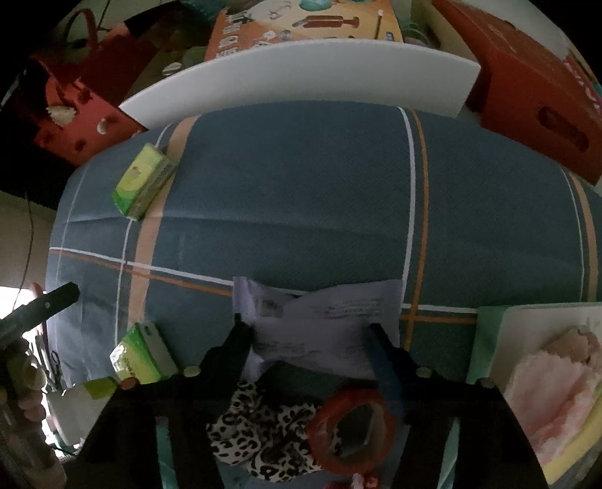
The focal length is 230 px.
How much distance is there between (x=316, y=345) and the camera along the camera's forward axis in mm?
126

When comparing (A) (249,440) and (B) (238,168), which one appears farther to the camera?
(B) (238,168)

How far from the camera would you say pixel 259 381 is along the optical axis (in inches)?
5.19

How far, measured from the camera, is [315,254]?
0.140 metres

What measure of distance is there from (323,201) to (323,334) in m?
0.081

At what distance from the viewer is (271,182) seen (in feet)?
0.499

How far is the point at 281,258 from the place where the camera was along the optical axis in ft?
0.473

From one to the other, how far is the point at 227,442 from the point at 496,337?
0.154m

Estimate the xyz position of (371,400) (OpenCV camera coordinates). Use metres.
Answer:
(0.038, 0.076, 0.110)

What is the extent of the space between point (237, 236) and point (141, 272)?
101 millimetres

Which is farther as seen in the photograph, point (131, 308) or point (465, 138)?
point (131, 308)

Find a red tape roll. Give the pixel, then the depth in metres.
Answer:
(354, 429), 0.123 metres

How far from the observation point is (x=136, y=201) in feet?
0.516

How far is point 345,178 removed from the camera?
14.3 centimetres

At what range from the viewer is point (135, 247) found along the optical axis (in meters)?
0.170

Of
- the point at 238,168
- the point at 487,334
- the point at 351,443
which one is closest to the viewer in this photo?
the point at 487,334

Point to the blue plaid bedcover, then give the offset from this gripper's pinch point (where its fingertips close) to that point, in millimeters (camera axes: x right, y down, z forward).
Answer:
[301,188], offset (-3, -87, 18)

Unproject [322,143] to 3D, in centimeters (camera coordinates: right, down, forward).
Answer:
(1.3, -8.8, 15.0)

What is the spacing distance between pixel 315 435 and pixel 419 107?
0.277 metres

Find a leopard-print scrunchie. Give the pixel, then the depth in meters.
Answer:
(260,429), 0.108 meters
